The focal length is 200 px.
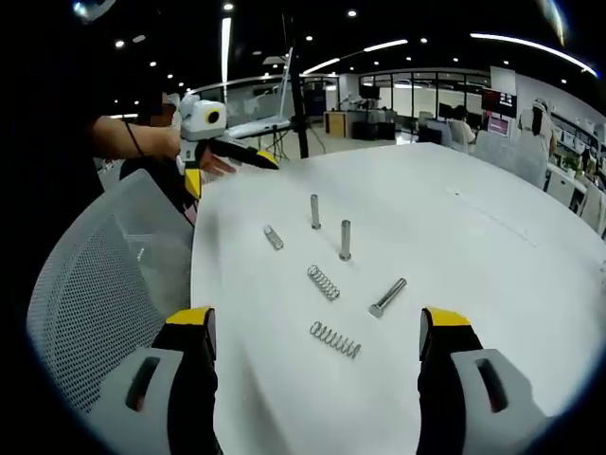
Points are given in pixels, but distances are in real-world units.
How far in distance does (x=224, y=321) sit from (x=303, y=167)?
21.03 inches

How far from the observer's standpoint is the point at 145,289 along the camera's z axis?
18.3 cm

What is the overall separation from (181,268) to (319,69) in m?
6.686

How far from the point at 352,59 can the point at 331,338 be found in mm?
6963

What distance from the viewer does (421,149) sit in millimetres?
834

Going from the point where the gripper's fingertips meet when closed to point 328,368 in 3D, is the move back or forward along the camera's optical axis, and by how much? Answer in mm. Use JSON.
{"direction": "forward", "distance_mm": 21}

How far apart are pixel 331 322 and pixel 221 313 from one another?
0.422 ft

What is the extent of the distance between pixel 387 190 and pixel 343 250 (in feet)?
0.831

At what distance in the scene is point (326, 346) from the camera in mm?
166

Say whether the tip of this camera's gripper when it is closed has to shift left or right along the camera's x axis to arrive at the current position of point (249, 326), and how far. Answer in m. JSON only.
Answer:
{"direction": "left", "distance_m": 0.070}

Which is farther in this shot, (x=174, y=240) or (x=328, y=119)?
(x=328, y=119)

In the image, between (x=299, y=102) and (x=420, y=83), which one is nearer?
(x=299, y=102)

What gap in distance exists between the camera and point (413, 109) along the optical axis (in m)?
4.564

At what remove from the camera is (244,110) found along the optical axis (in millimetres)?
4755

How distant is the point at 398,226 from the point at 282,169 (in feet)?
1.436

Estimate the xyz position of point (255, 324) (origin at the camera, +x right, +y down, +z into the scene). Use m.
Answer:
(-0.060, 0.109, 0.191)

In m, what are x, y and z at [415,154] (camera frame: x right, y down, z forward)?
(0.449, -0.299, 0.744)

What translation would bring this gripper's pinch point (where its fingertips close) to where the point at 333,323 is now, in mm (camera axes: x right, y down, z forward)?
(20, 41, 63)

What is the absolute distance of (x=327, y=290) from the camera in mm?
221

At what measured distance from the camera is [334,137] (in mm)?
4827

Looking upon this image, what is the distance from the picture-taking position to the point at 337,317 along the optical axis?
0.636 ft

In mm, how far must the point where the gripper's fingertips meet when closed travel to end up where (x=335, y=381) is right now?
78

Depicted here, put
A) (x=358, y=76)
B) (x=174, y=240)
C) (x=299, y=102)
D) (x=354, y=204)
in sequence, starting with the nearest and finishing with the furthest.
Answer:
(x=174, y=240), (x=354, y=204), (x=299, y=102), (x=358, y=76)

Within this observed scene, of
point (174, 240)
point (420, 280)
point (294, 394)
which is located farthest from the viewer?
point (174, 240)

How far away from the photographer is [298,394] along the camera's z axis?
125 millimetres

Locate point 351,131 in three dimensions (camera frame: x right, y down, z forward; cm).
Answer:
(104.6, -235.6, 467.8)
